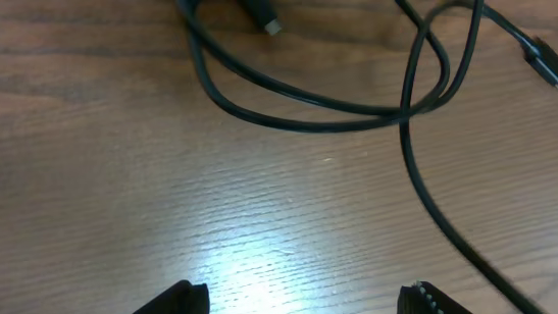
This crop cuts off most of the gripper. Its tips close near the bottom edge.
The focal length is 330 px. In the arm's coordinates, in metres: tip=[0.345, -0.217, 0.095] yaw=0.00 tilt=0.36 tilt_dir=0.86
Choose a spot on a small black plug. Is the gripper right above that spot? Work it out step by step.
Small black plug: at (543, 59)
Going straight down, the gripper lands at: (260, 209)
Gap right in the picture ≈ 0.181 m
Gap up in the picture ≈ 0.091 m
Picture right, in the arm's axes = (cos(yaw), sin(yaw)) = (cos(0.00), sin(0.00)) = (1.000, 0.000)
Picture up, in the arm's axes = (-sin(yaw), cos(yaw)) = (0.000, 1.000)
Move = gap right × picture right + gap up × picture up = 0.181 × (1.000, 0.000) + 0.091 × (0.000, 1.000) = (0.181, 0.091) m
New position = tip + move = (0.345, -0.217) + (0.181, 0.091) = (0.526, -0.126) m
Length of the move = √(0.181² + 0.091²) = 0.203 m
Lined up (within 0.02 m)? 0.203 ≥ 0.02, so no
